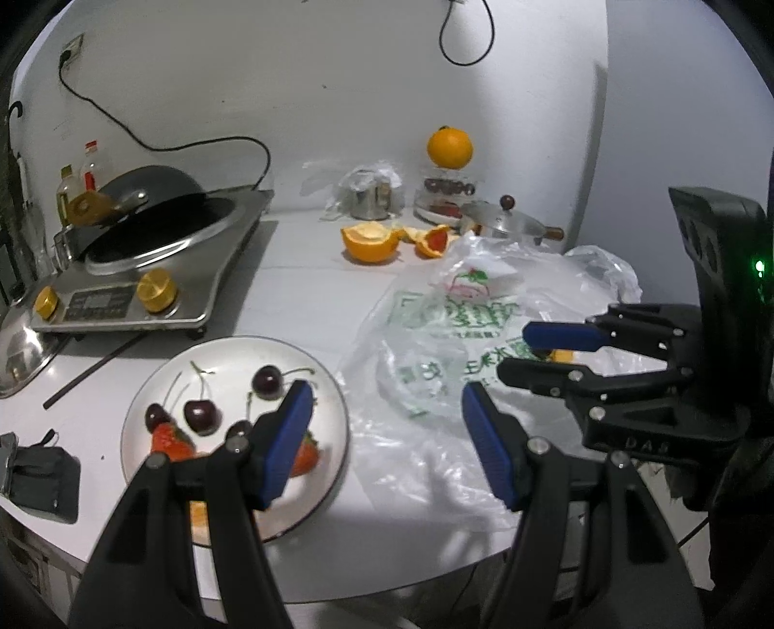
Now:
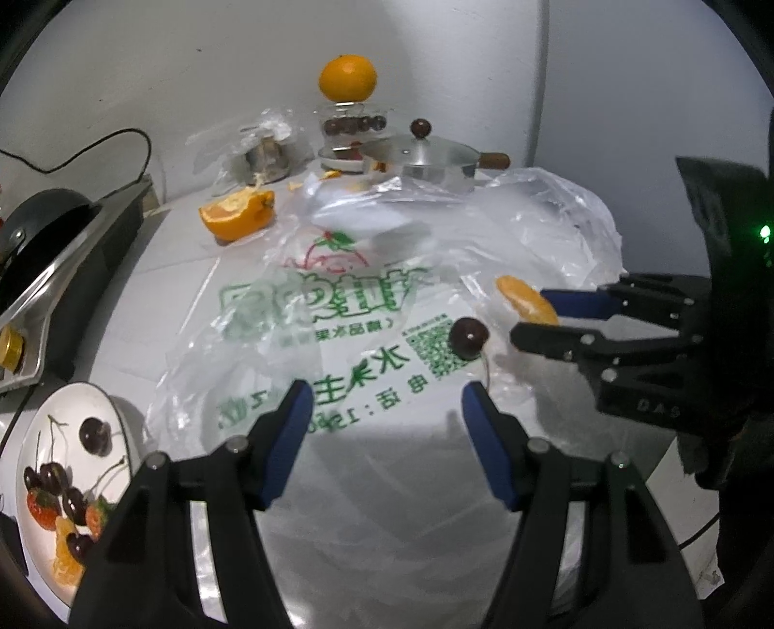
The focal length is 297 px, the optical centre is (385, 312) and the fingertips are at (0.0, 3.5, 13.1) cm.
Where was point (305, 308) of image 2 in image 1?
[442, 318]
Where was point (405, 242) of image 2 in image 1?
[506, 284]
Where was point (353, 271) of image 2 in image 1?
[474, 298]
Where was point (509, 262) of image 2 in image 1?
[570, 306]
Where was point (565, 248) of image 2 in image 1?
[602, 299]
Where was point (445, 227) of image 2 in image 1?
[532, 278]
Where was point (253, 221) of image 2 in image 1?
[389, 250]
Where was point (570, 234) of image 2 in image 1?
[610, 289]
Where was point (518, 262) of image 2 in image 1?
[574, 306]
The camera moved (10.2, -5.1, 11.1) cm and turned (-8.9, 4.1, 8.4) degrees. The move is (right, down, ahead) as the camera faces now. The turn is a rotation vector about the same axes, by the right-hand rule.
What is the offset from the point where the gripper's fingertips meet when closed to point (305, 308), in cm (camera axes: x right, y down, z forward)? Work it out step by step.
Same point in image 1: (442, 318)
Lens distortion: small
Corrected for the turn = (442, 318) rotated by (8.9, -4.1, -8.4) degrees = (418, 265)
Parallax in x = 418 - 305 = 113 px
Pixels from centre = 418 - 385 = 33 px
Depth = (focal length * move right - pixels from centre * move ahead) / parallax = (297 * 10.2 - 33 * 11.1) / 113 = (3029.4 - 366.3) / 113 = 2663.1 / 113 = 23.6 cm
Right of the camera ≈ -6.5 cm
Down from the camera ≈ -0.3 cm
Offset = (right, down, depth) - fingertips = (-6.5, -0.3, 23.6) - (0.0, 3.5, 13.1) = (-6.5, -3.8, 10.5) cm
Between the fingers? no
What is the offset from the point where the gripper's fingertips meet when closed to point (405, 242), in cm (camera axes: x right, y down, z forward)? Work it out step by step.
Same point in image 1: (506, 284)
Lens distortion: too large to triangulate
Depth ≈ 22.9 cm
Right of the camera = (x - centre x) * depth / focal length = (405 - 385) * 22.9 / 297 = 1.5 cm
Down from the camera = (y - centre y) * depth / focal length = (242 - 312) * 22.9 / 297 = -5.4 cm
Offset = (right, down, depth) - fingertips = (1.5, -5.4, 22.9) - (0.0, 3.5, 13.1) = (1.5, -8.9, 9.8) cm
Between the fingers? no
